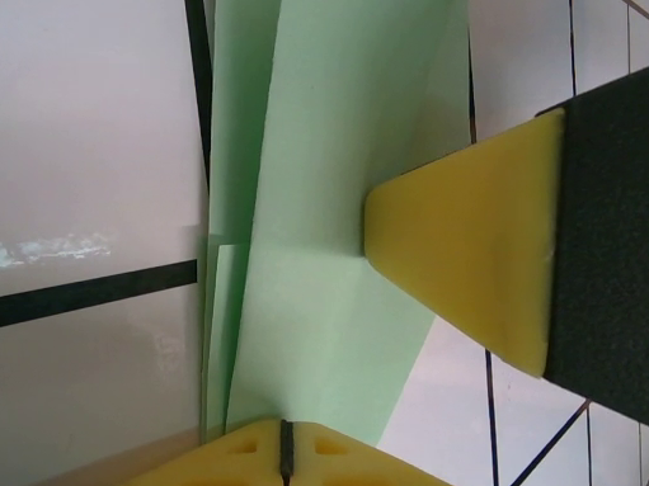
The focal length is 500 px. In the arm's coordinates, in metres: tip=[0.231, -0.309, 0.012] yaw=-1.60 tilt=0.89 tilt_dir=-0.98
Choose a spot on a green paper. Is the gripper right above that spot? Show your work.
Green paper: at (367, 99)
Going straight down, the gripper lands at: (265, 439)
Error right in the picture ≈ 0.026 m
Error up in the picture ≈ 0.072 m
Picture right, in the arm's axes = (cos(yaw), sin(yaw)) = (cos(-1.60), sin(-1.60)) = (-0.029, -1.000)
Picture up, in the arm's axes = (-sin(yaw), cos(yaw)) = (1.000, -0.029)
Move = error right × picture right + error up × picture up = 0.026 × (-0.029, -1.000) + 0.072 × (1.000, -0.029) = (0.071, -0.028) m
Goal = tip + move = (0.231, -0.309) + (0.071, -0.028) = (0.302, -0.337) m
Distance to move = √(0.071² + (-0.028)²) = 0.076 m
Lined up (within 0.02 m)? 0.076 ≥ 0.02, so no
